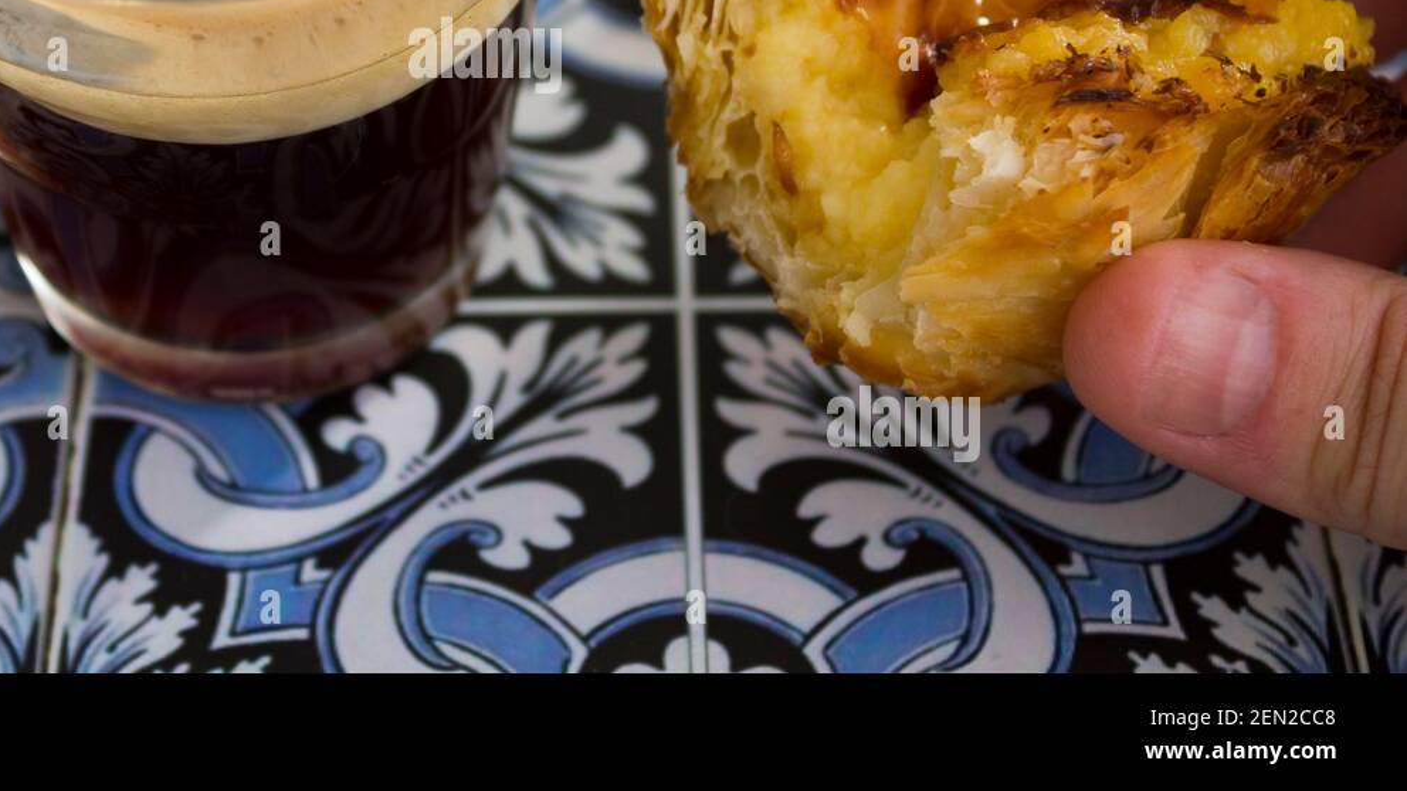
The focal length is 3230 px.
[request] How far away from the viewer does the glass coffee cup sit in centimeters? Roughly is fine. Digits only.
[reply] 26
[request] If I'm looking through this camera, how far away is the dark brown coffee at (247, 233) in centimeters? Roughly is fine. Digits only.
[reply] 28
